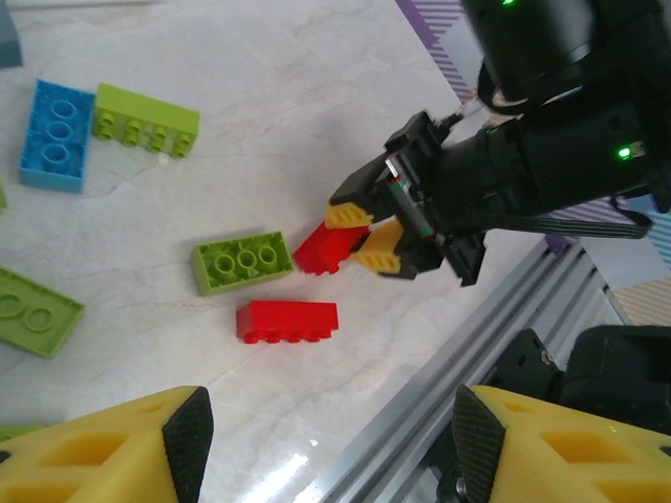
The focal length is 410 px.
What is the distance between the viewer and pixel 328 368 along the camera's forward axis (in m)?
0.31

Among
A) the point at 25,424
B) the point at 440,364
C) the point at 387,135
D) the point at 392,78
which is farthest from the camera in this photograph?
the point at 392,78

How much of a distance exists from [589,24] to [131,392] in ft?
0.95

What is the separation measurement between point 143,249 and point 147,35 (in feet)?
0.60

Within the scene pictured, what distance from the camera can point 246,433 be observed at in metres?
0.26

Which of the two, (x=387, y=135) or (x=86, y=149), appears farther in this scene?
(x=387, y=135)

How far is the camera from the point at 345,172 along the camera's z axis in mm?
386

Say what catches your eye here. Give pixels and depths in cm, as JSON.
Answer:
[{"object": "loose legos", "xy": [243, 261], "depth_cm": 28.7}]

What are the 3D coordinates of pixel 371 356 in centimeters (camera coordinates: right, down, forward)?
(3.4, 8.3, 33.0)

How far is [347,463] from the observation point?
28.7cm

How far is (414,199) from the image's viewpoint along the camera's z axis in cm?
24.0

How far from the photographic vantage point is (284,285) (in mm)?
311

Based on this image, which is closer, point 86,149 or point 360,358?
point 86,149

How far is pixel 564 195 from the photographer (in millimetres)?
206

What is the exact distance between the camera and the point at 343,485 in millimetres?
280

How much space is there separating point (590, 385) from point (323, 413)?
0.18 m

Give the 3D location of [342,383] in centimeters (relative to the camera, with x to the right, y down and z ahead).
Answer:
(1.0, 9.7, 30.8)
